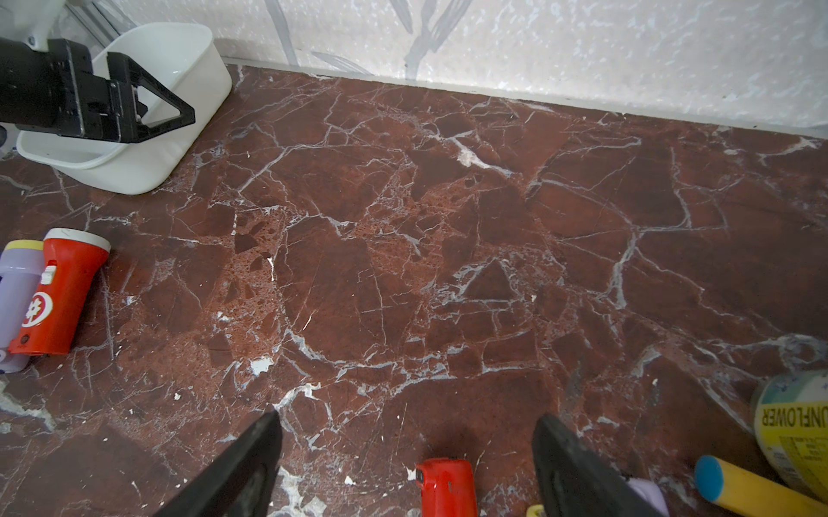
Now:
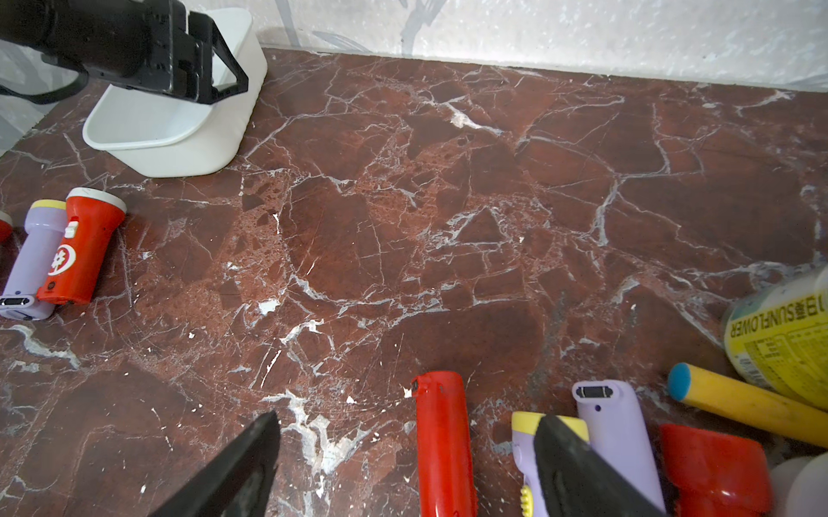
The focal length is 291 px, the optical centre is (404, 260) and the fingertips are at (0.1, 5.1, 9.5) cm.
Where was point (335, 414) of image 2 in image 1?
[332, 496]
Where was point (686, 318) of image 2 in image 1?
[712, 397]
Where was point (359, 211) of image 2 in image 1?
[359, 258]
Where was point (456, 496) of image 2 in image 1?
out of view
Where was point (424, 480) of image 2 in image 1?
out of view
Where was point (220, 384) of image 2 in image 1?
[207, 455]
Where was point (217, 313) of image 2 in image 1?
[206, 372]
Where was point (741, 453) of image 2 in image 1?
out of view
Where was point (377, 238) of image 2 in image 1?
[379, 290]
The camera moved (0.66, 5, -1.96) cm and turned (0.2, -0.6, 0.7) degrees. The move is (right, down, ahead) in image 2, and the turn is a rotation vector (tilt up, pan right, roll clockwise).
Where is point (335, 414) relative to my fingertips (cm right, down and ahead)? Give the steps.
Same point in image 1: (332, 496)
Lens distortion: small
Corrected for the turn = (332, 496) rotated by (-0.2, 0.6, -0.7) degrees = (338, 498)
Disparity in y = 498 − 414 = 84 px
Pixels from centre = 498 − 260 = 238 px
Depth = (focal length × move down − pixels from centre × move ahead) ÷ disparity = (291 × 5 − 238 × (-1.96)) ÷ 84 = (1455 − (-466.48)) ÷ 84 = 1921.48 ÷ 84 = 22.9 cm
Right of the camera ≈ -5.4 cm
Down from the camera ≈ 11.3 cm
From the fingertips = (right, down, depth) − fingertips = (-5.4, 11.3, 22.9) − (0.1, 5.1, 9.5) = (-5.5, 6.2, 13.4) cm
Between the fingers? no
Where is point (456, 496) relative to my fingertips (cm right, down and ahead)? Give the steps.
Same point in image 1: out of view, so can't triangulate
Depth ≈ 17.9 cm
Right of the camera ≈ 3.3 cm
Down from the camera ≈ 13.5 cm
From the fingertips = (right, down, depth) − fingertips = (3.3, 13.5, 17.9) − (0.1, 5.1, 9.5) = (3.2, 8.4, 8.4) cm
Between the fingers? no
